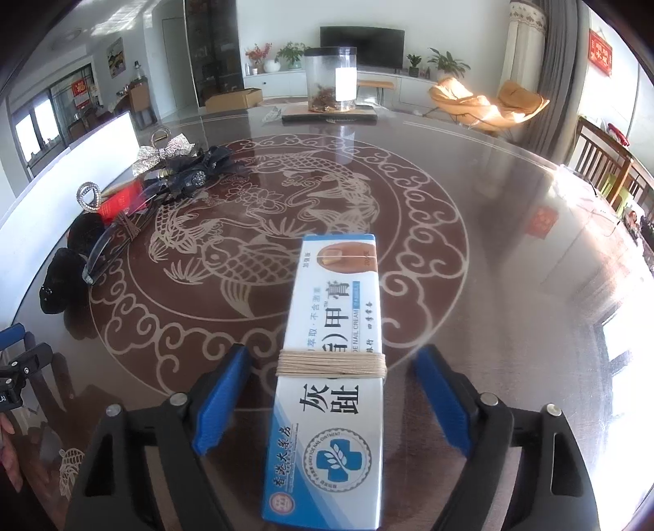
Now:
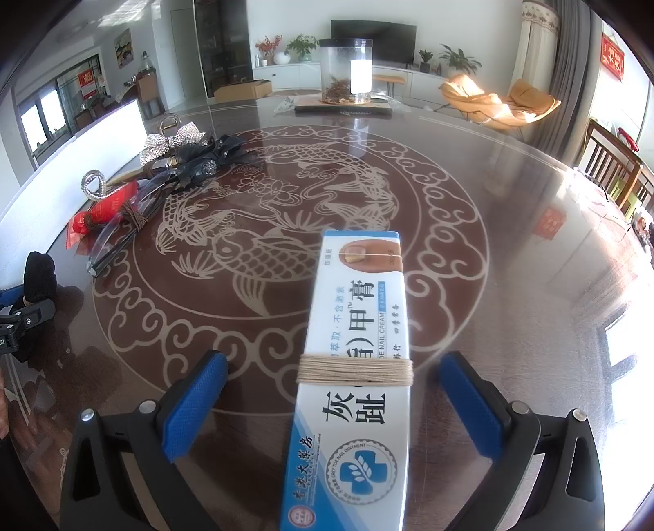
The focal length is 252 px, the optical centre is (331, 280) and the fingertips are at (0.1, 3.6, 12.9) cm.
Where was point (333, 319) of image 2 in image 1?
[310, 317]
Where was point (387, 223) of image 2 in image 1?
[367, 227]
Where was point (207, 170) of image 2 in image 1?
[196, 181]
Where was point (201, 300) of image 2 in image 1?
[191, 304]
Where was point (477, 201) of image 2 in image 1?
[459, 202]
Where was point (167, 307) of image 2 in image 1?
[160, 311]
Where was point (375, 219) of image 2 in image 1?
[355, 223]
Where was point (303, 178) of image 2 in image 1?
[288, 186]
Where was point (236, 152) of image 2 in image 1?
[224, 162]
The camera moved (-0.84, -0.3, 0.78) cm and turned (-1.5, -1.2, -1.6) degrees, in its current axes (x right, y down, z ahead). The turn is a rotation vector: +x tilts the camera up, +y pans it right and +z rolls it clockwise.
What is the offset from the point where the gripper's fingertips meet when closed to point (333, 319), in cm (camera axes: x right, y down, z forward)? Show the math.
Same point in image 1: (310, 317)
Lens distortion: small
Corrected for the turn = (310, 317) rotated by (1.5, 1.2, 1.6) degrees = (314, 310)
Shift in x = 314 − 333 = -19 px
Pixels from centre = 314 − 331 = -17 px
Depth = (focal length × move right − pixels from centre × move ahead) / shift = (252 × (-0.84) − (-17) × 0.78) / (-19) = (-211.68 − (-13.26)) / (-19) = -198.42 / (-19) = 10.4 cm
Right of the camera = (x − centre x) × depth / focal length = (333 − 331) × 10.4 / 252 = 0.1 cm
Down from the camera = (y − centre y) × depth / focal length = (319 − 280) × 10.4 / 252 = 1.6 cm
Offset = (right, down, depth) − fingertips = (0.1, 1.6, 10.4) − (0.1, 3.6, 12.9) = (0.0, -2.0, -2.5) cm
Would closing now pinch that exact spot? no
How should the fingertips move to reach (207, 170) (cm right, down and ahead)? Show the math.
Same point in image 1: (196, 181)
Lens distortion: too large to triangulate
Estimated depth ≈ 20.7 cm
Right of the camera ≈ -12.1 cm
Down from the camera ≈ -10.8 cm
Offset = (right, down, depth) − fingertips = (-12.1, -10.8, 20.7) − (0.1, 3.6, 12.9) = (-12.2, -14.4, 7.8) cm
Would closing now pinch that exact spot? no
